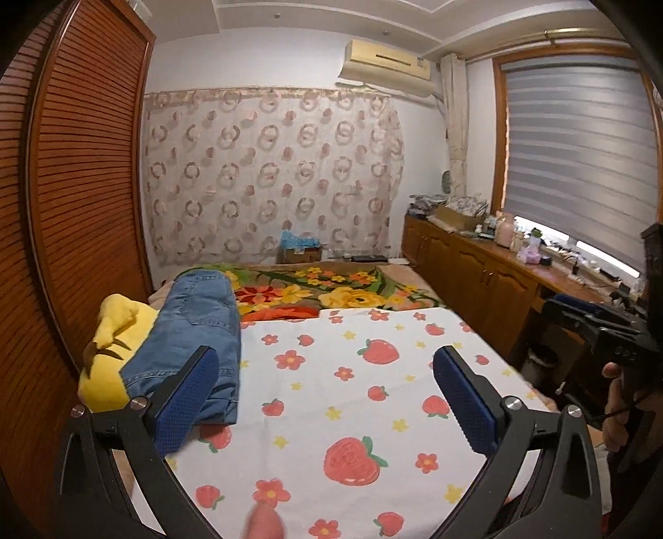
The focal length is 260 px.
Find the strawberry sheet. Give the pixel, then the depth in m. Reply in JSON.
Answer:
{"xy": [364, 398], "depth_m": 0.355}

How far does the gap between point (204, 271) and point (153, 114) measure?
1.912 metres

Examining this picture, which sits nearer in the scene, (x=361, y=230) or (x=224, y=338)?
(x=224, y=338)

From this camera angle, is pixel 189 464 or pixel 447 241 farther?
pixel 447 241

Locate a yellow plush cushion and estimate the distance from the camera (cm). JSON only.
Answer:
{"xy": [112, 344], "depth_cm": 43.7}

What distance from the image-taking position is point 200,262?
1949 mm

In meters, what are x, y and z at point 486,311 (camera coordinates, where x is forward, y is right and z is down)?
(1.365, 1.005, 0.205)

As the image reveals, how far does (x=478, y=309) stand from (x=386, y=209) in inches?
44.90

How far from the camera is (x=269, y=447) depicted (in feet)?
0.875

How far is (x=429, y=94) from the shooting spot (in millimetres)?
1698

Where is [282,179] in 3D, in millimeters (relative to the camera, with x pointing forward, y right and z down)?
(1870, -333, -766)

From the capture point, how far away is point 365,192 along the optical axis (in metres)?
2.031

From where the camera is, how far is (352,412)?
1.080 ft

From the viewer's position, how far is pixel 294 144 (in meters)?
1.776

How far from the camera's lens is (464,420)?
0.076 meters

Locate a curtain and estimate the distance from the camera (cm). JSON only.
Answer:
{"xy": [269, 174], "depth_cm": 182.7}

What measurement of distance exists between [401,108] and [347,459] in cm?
237.9

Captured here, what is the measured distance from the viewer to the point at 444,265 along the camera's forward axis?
1.759 m

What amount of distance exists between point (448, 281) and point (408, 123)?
1.395 meters

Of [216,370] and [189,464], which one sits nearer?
[216,370]

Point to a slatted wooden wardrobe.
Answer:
[74, 186]
